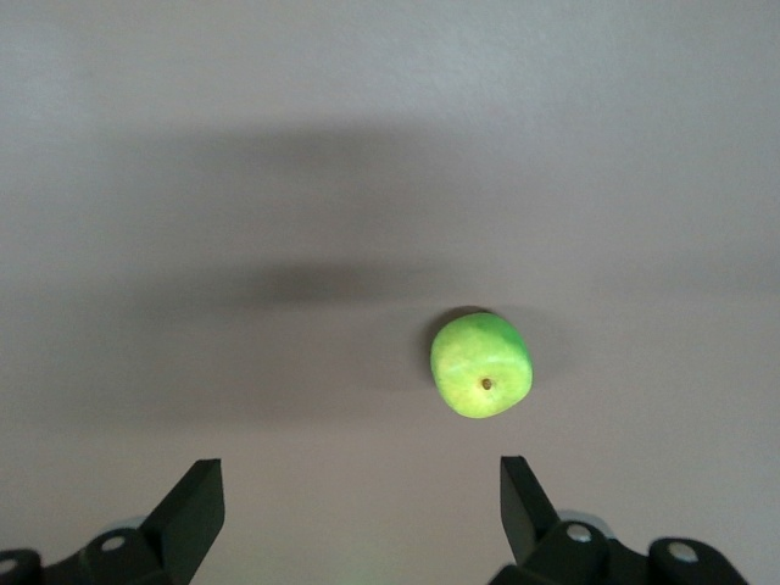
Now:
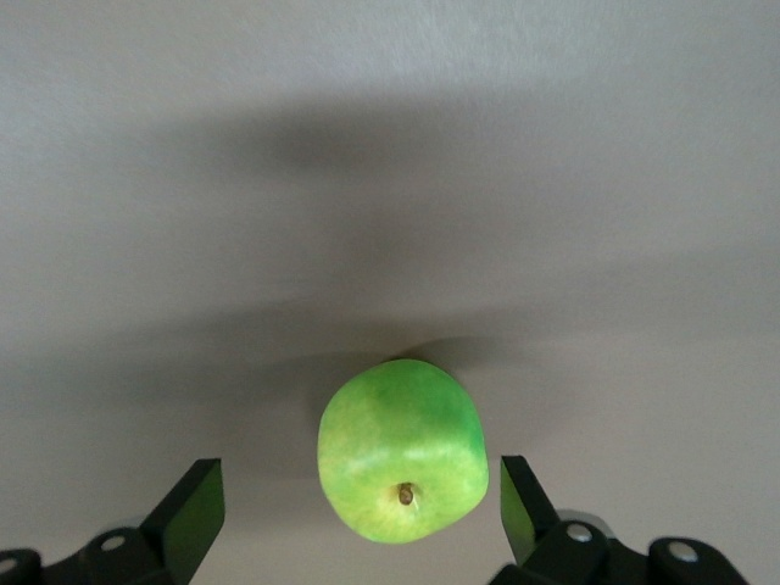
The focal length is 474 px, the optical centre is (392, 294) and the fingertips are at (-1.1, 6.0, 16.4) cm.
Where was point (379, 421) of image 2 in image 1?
[481, 338]
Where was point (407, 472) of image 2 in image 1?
[494, 367]
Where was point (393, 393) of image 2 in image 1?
[486, 326]
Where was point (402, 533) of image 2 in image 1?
[481, 409]
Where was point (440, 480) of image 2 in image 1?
[509, 375]
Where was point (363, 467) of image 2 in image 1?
[469, 363]
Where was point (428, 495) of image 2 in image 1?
[500, 385]
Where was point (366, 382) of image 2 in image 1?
[467, 320]
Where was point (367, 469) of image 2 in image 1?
[471, 364]
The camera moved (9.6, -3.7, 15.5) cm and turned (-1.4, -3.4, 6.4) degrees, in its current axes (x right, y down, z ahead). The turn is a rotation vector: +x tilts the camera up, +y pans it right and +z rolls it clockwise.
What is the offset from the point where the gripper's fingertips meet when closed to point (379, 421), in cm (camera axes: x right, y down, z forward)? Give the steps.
In image 1: (481, 338)
Lens distortion: small
With the camera's turn undone = (481, 338) rotated by (1.4, 3.4, -6.4) degrees = (514, 315)
Disparity in x = 514 − 379 = 135 px
Pixels from centre = 514 − 392 = 122 px
Depth = (focal length × move right − pixels from centre × move ahead) / disparity = (474 × 9.6 − 122 × 15.5) / 135 = (4550.4 − 1891) / 135 = 2659.4 / 135 = 19.7 cm
Right of the camera = (x − centre x) × depth / focal length = (379 − 392) × 19.7 / 474 = -0.5 cm
Down from the camera = (y − centre y) × depth / focal length = (421 − 294) × 19.7 / 474 = 5.3 cm
Offset = (right, down, depth) − fingertips = (-0.5, 5.3, 19.7) − (-1.1, 6.0, 16.4) = (0.6, -0.7, 3.3) cm
Would closing now pinch that exact spot? no
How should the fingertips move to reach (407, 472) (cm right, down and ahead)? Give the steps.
In image 1: (494, 367)
Lens distortion: small
With the camera's turn undone = (494, 367) rotated by (1.4, 3.4, -6.4) degrees = (530, 343)
Disparity in y = 343 − 472 = -129 px
Pixels from centre = 343 − 294 = 49 px
Depth = (focal length × move down − pixels from centre × move ahead) / disparity = (474 × (-3.7) − 49 × 15.5) / (-129) = (-1753.8 − 759.5) / (-129) = -2513.3 / (-129) = 19.5 cm
Right of the camera = (x − centre x) × depth / focal length = (407 − 392) × 19.5 / 474 = 0.6 cm
Down from the camera = (y − centre y) × depth / focal length = (472 − 294) × 19.5 / 474 = 7.3 cm
Offset = (right, down, depth) − fingertips = (0.6, 7.3, 19.5) − (-1.1, 6.0, 16.4) = (1.7, 1.3, 3.1) cm
Would closing now pinch that exact spot? no
